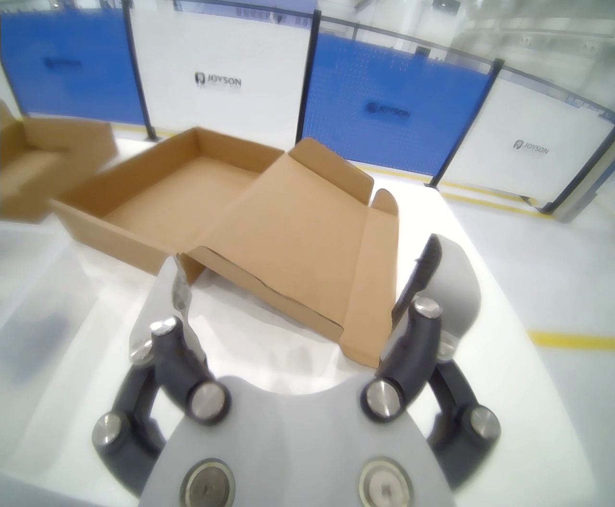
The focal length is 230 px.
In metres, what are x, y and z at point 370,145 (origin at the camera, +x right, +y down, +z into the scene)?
(0.686, -0.987, 2.247)

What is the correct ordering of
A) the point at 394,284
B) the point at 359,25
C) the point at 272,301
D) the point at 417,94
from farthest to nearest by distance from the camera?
the point at 417,94
the point at 359,25
the point at 394,284
the point at 272,301

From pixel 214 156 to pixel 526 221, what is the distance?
3.264 meters

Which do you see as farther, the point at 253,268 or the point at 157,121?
the point at 157,121

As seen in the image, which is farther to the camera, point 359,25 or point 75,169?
point 359,25

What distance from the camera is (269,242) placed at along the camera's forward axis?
0.298 m

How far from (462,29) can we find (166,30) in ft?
7.547

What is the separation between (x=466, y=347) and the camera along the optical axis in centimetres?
29.6

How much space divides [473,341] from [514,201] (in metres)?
3.392

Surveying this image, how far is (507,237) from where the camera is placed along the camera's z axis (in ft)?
6.902

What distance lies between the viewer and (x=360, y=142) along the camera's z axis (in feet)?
7.339

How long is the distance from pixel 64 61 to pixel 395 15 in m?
2.854

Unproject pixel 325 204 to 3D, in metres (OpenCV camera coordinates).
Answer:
(0.044, -0.074, 0.418)

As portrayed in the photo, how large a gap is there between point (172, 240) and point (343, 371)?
301mm

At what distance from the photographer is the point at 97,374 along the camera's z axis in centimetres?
21.8

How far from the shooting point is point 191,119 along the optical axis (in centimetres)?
217.9

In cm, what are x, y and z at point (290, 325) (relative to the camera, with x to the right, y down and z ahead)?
(-1.2, 9.9, 28.4)

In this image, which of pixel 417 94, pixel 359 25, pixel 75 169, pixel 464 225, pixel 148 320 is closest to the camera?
pixel 148 320

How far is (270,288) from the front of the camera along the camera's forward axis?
24.5cm

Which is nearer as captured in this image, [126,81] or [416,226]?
[416,226]

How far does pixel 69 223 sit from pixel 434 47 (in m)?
2.458

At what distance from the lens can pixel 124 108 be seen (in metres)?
2.142

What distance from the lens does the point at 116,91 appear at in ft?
6.690
